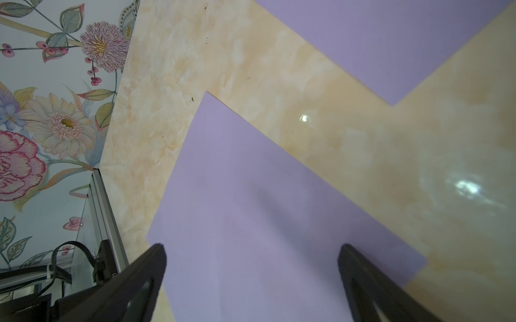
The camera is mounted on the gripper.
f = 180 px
### For a straight-on approach to the top purple sheet at (391, 40), what lateral and vertical repositioning does the gripper need first, in mm? Answer in a sentence.
Adjust 71 millimetres right and 96 millimetres up.

### How far should I advance the hand so its fingertips are level with the top purple sheet at (391, 40), in mm? Tell me briefly.
Something like 46 millimetres.

